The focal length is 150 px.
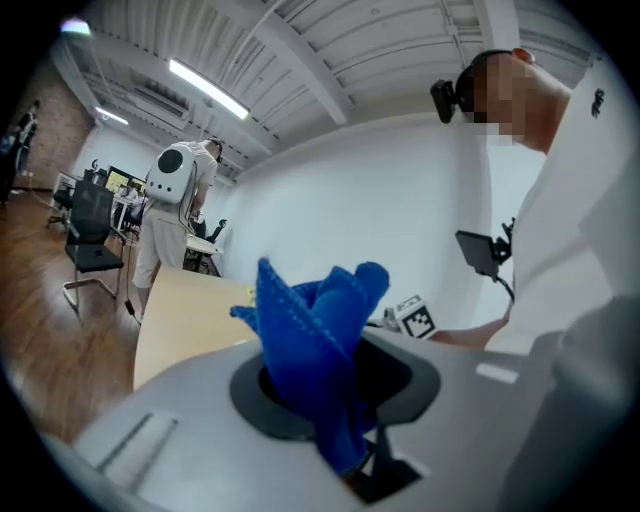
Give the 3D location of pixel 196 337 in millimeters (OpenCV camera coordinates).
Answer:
(-409, 274, 366)

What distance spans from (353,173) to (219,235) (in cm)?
359.7

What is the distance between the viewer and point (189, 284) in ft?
2.14

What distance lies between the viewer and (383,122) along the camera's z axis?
3.688 feet

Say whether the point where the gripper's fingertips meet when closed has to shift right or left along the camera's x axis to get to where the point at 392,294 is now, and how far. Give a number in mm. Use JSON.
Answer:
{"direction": "right", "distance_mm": 389}

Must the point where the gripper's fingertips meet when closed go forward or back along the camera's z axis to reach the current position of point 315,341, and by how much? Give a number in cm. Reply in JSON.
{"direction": "back", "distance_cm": 4.8}

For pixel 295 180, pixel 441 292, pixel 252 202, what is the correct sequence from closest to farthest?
pixel 441 292, pixel 295 180, pixel 252 202

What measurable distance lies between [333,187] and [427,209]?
83.1 centimetres

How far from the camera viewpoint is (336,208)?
1.24m

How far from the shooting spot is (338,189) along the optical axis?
1282 mm

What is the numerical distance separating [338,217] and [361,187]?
0.31 metres

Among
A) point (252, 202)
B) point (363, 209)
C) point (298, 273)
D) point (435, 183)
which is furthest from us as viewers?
point (252, 202)

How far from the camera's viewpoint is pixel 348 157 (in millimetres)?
1321

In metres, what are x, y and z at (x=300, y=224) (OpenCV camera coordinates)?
(-0.221, -0.283, 1.464)

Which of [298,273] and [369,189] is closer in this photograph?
[369,189]

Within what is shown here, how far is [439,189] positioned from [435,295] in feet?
2.10

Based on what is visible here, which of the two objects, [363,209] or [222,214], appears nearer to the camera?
[363,209]

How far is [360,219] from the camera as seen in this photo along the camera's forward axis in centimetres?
106.6

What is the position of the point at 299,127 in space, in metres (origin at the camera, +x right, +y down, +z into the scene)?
(-0.363, -1.947, 1.927)

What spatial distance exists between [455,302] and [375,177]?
1.00 metres

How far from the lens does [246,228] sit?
230.2 cm

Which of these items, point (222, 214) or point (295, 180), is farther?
point (222, 214)

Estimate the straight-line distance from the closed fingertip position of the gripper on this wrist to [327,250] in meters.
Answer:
1.07

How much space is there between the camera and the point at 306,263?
1275mm

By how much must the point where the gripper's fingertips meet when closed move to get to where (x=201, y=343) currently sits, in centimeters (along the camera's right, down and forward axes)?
(-38.8, 23.1, 24.5)

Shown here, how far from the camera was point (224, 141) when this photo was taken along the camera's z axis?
2.70 m

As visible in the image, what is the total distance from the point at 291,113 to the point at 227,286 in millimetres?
2375
